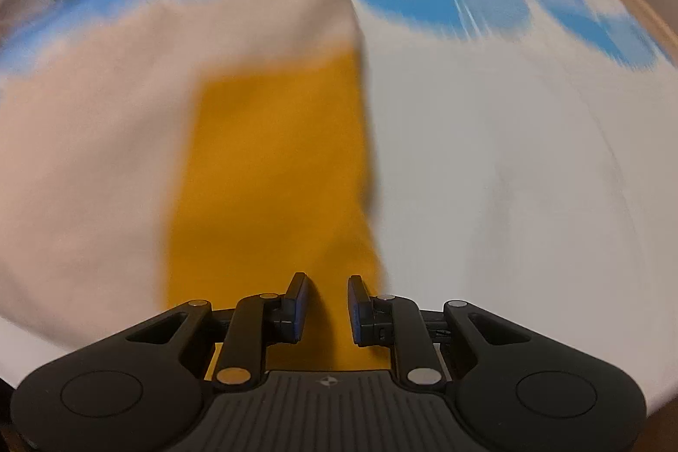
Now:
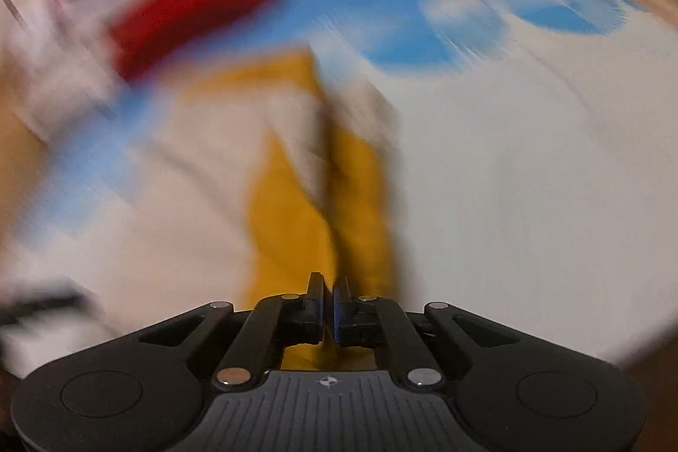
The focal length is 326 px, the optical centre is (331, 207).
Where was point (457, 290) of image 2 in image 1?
hidden
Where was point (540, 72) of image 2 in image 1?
[559, 79]
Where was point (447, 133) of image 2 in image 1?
[435, 112]
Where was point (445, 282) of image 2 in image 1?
hidden
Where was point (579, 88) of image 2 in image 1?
[598, 116]
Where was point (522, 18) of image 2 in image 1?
[549, 14]
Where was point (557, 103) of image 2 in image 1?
[573, 123]
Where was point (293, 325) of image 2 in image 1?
on the gripper
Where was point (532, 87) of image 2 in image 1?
[548, 93]
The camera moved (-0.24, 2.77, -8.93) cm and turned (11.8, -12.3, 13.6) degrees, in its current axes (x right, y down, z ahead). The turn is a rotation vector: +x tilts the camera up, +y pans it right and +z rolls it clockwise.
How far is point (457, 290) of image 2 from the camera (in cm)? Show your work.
Match in image 1: hidden, so can't triangulate
Depth ≈ 23.0 cm
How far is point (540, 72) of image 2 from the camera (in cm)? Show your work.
Match in image 1: (559, 79)
Lens distortion: too large to triangulate
Depth ≈ 33.0 cm
